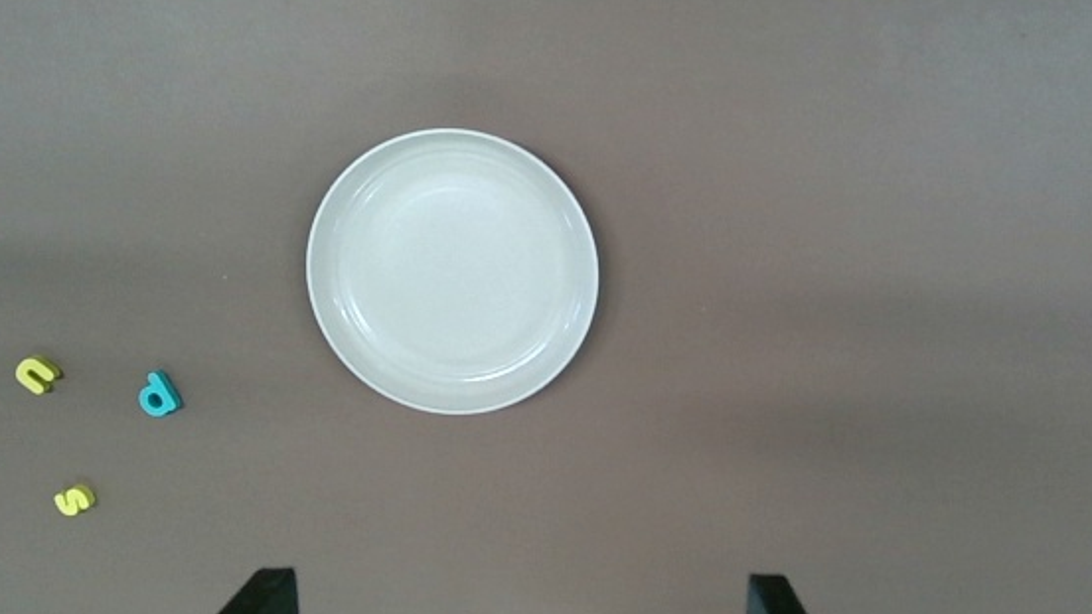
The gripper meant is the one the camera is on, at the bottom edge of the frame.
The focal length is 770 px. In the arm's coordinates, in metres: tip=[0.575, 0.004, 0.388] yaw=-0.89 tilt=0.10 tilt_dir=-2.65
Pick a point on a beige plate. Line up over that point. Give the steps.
Beige plate: at (453, 269)
Where the gripper would land: (568, 282)
Offset right in the image ≈ -0.081 m
Offset up in the image ≈ 0.009 m
Image right, in the arm's axes = (cos(yaw), sin(yaw)) = (cos(-0.89), sin(-0.89)) = (0.629, -0.777)
Image up, in the arm's axes = (-sin(yaw), cos(yaw)) = (0.777, 0.629)
Move = offset right × image right + offset up × image up = -0.081 × (0.629, -0.777) + 0.009 × (0.777, 0.629) = (-0.044, 0.069) m
Target = tip + move = (0.575, 0.004) + (-0.044, 0.069) = (0.531, 0.073) m
Length of the move = √((-0.044)² + 0.069²) = 0.082 m
Already lined up (within 0.02 m)? 0.082 ≥ 0.02, so no
